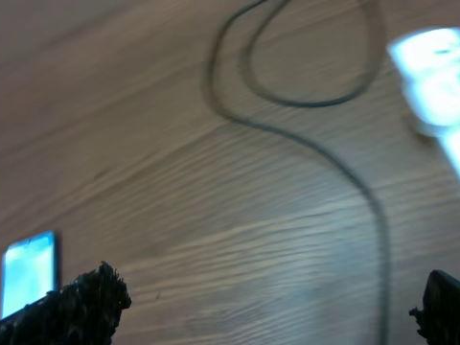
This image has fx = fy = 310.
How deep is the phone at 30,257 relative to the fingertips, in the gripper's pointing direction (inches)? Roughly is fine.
8in along the approach axis.
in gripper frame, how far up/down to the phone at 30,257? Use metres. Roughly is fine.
Shift 0.17m down.
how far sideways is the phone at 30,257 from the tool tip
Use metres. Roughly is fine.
Looks like 0.29m to the left.
